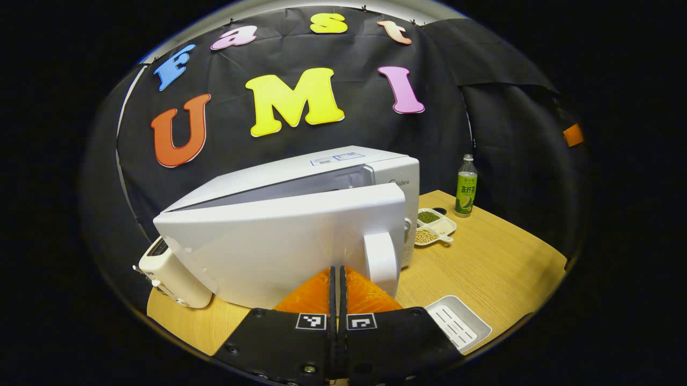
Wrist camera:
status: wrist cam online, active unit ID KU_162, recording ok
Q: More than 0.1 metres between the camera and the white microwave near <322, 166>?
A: yes
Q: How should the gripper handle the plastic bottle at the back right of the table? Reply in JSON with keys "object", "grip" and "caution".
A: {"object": "plastic bottle", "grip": "close gently around the middle of the body", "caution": "keep it upright and don't squeeze hard"}
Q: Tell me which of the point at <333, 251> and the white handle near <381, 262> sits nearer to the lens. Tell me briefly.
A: That would be the white handle near <381, 262>.
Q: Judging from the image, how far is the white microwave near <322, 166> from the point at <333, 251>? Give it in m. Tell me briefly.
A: Looks like 0.135 metres.
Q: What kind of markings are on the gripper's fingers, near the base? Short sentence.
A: Each finger has a square black-and-white fiducial-style tag.
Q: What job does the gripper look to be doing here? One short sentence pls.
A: It looks to be opening or closing the microwave door.
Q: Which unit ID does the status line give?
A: Unit ID KU_162
